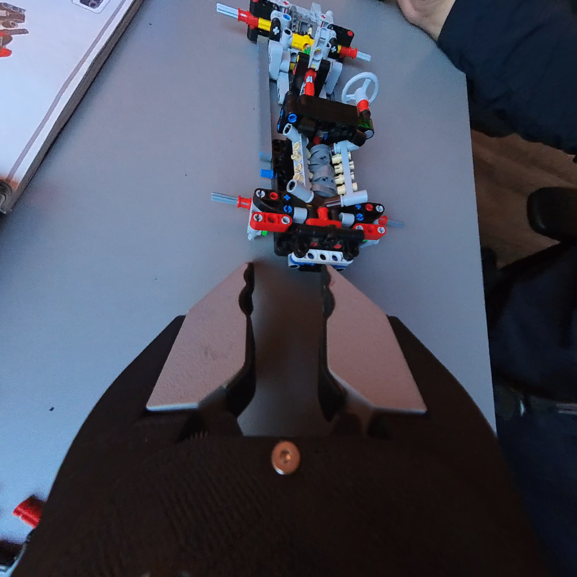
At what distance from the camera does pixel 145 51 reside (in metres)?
0.176

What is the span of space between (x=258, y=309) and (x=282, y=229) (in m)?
0.050

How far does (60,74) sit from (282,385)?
233 millimetres

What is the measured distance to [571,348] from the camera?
0.670 feet

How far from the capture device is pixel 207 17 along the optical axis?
0.199m

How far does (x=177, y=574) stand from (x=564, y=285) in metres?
0.342

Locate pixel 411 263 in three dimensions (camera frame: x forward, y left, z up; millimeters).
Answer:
(191, -97, 20)

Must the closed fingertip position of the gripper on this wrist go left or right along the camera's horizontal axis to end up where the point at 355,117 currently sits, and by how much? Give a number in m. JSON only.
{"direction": "right", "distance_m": 0.042}

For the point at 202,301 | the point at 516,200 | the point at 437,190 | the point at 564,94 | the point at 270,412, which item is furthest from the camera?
the point at 516,200

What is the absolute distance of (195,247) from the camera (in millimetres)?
149

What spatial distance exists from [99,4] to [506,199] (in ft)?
6.224

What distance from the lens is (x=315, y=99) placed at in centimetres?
14.7

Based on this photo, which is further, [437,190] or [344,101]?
[437,190]

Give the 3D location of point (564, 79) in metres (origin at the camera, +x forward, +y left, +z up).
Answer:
(0.242, -0.276, 0.209)

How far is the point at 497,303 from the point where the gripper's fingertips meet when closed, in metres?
0.269

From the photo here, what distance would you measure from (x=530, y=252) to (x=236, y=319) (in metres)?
1.858

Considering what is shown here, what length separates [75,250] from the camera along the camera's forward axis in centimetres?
13.1

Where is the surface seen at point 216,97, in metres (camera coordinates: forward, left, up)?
(0.182, 0.054, 0.143)

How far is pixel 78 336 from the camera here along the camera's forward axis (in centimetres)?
12.1

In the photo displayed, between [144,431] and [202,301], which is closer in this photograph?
[144,431]

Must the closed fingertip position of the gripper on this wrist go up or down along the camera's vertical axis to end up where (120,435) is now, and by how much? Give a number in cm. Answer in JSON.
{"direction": "down", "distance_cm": 4.9}

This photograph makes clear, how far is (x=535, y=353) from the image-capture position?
222mm

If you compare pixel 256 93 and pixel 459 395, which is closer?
pixel 459 395

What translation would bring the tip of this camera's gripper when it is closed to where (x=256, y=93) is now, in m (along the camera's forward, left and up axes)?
(0.041, 0.025, 0.141)

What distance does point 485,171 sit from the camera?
4.679ft

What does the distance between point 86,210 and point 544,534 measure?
42.1 cm

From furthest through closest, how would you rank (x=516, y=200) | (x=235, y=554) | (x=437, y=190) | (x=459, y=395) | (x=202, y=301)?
(x=516, y=200) > (x=437, y=190) > (x=202, y=301) > (x=459, y=395) > (x=235, y=554)
